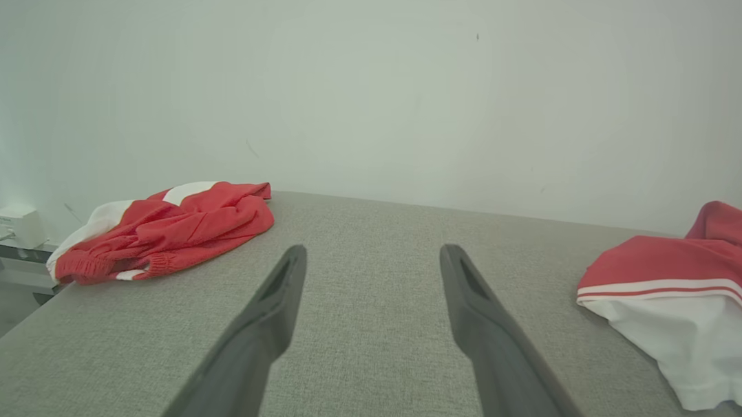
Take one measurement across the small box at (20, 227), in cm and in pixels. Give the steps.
Real size ≈ 10.7 cm
Opposite edges: (11, 204), (28, 247)
Apparent size = sqrt((28 - 11)^2 + (247 - 204)^2) = 46 px
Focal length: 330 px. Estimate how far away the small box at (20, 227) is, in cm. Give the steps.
Distance = focal length * real size / apparent size = 330 * 10.7 / 46 = 76.8 cm
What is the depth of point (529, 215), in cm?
66.1
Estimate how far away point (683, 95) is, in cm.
54.4
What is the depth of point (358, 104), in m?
0.591
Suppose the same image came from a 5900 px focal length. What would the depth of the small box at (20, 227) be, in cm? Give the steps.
Distance = focal length * real size / apparent size = 5900 * 10.7 / 46 = 1372.4 cm
